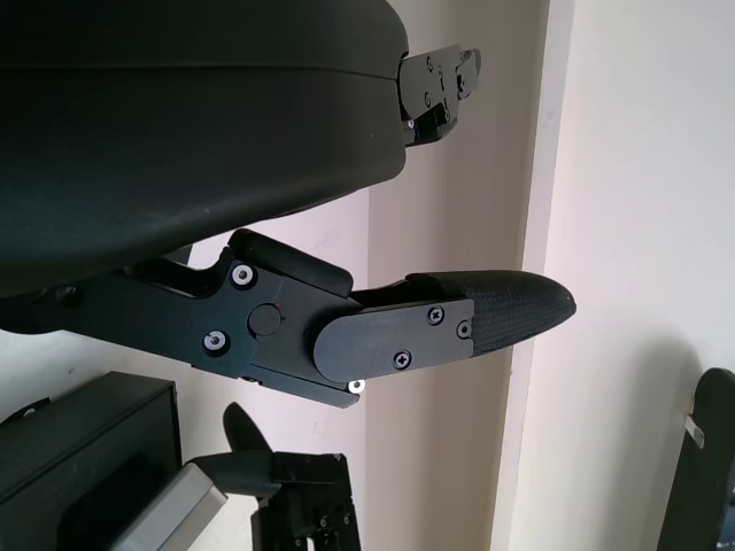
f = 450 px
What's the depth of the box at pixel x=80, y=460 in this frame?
about 14.5 centimeters
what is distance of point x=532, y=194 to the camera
about 49.1 centimeters
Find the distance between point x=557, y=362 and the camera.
about 60.4 centimeters
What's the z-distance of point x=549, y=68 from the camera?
about 45.5 centimeters
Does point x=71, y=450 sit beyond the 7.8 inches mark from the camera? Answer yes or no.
no
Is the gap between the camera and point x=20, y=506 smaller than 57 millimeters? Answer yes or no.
no
